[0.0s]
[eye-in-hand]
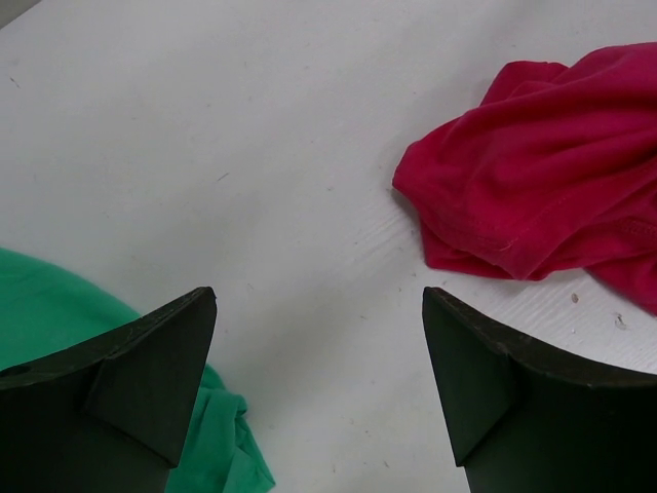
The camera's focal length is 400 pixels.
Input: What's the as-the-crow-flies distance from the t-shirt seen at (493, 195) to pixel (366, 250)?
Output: 8.7 cm
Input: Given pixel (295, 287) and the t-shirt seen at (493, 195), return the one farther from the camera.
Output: pixel (295, 287)
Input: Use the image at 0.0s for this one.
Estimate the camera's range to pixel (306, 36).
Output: 32.3 cm
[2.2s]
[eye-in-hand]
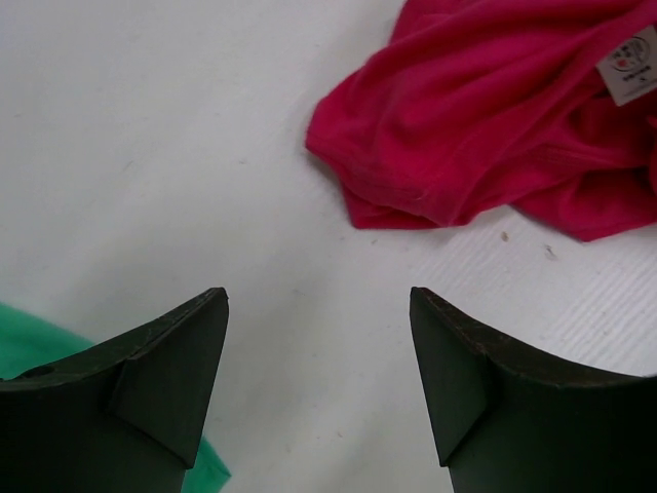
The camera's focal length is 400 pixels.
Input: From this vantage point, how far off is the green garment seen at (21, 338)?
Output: 25.2 cm
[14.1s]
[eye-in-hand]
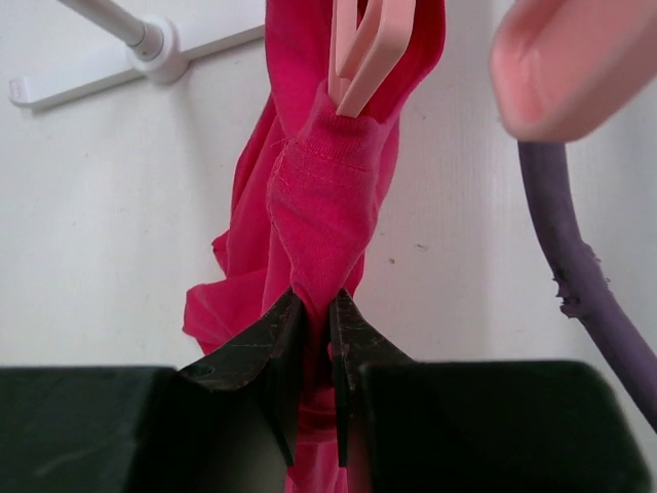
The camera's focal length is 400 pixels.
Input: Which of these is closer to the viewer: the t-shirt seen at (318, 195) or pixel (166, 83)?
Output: the t-shirt seen at (318, 195)
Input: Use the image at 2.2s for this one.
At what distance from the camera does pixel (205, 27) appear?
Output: 28.6 cm
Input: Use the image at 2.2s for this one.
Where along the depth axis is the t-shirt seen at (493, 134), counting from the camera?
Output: 20.2 cm
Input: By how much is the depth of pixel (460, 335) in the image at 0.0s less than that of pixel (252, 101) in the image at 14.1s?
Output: 27.4 cm
